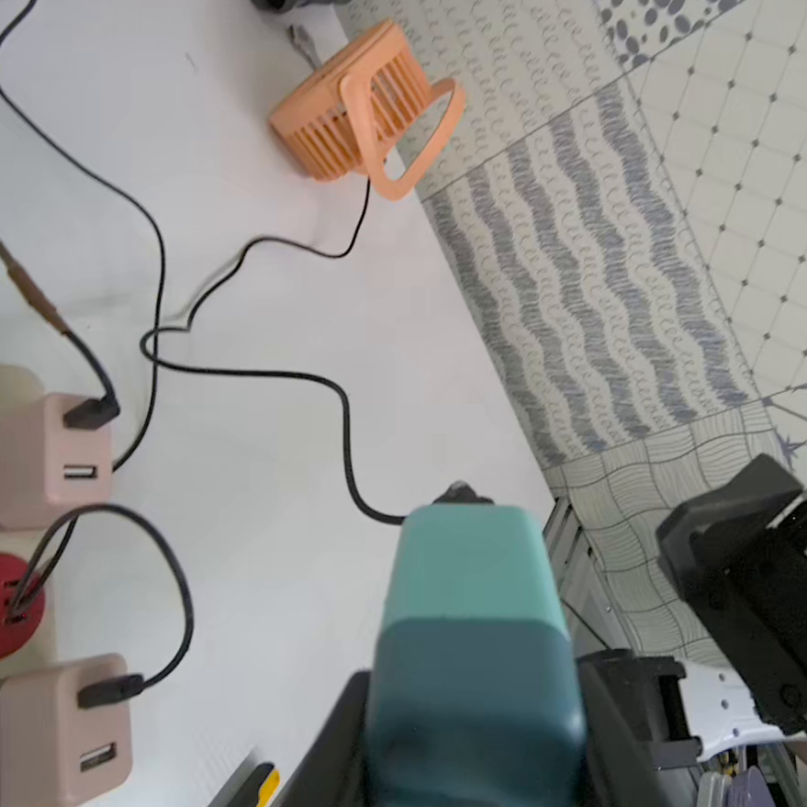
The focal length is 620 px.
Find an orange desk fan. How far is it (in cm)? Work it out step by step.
Location: (346, 117)
Endpoints: (315, 177), (423, 70)
Span in the image = sqrt((423 - 315)^2 + (177 - 70)^2) = 152 px
Actual span ≈ 11.9 cm
Distance from the camera = focal length * actual span / span in the image = 620 * 11.9 / 152 = 48.5 cm
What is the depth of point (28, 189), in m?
0.324
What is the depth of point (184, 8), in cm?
47.6
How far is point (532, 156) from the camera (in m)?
0.669
